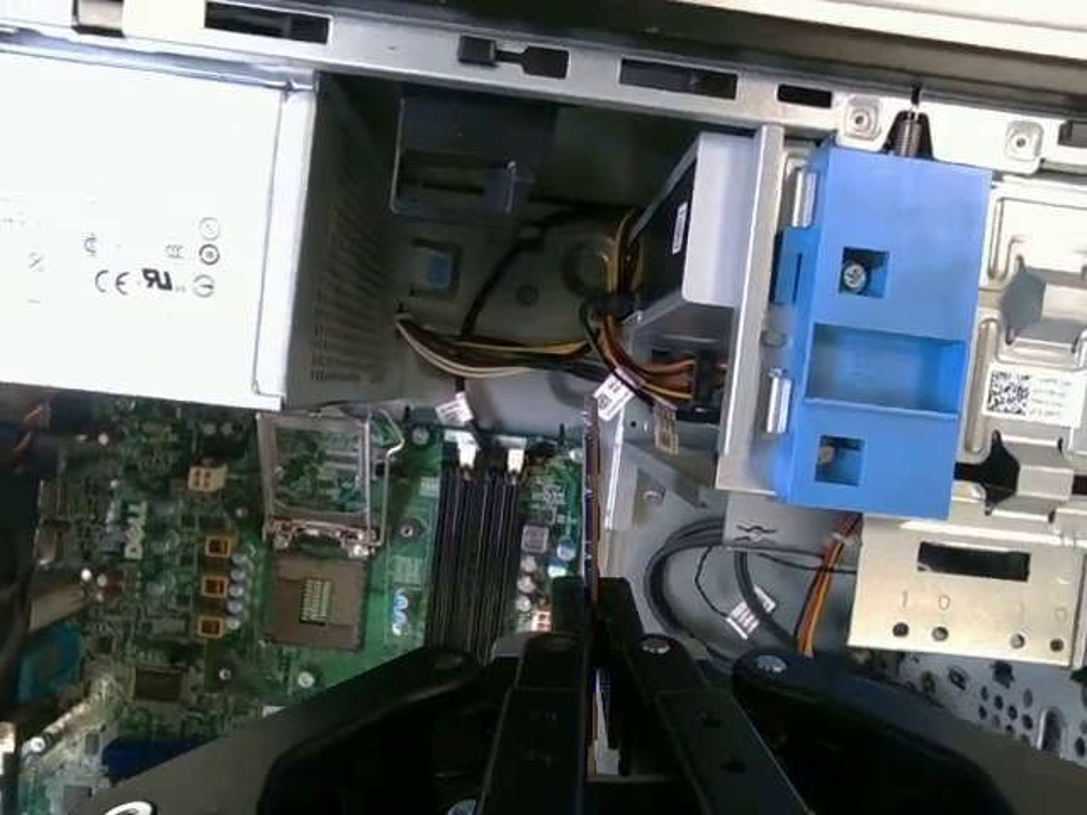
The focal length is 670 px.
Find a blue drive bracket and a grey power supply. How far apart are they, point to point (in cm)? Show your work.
Blue drive bracket: at (884, 340), depth: about 16.0 cm
Grey power supply: at (138, 238), depth: about 15.7 cm
Difference across the image: about 17.9 cm
Depth difference = 16.0 - 15.7 = 0.3 cm
Total distance = sqrt(difference across the image^2 + depth difference^2) = sqrt(17.9^2 + 0.3^2) = 17.9 cm
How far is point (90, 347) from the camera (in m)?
0.16
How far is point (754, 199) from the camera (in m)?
0.16
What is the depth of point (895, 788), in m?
0.09
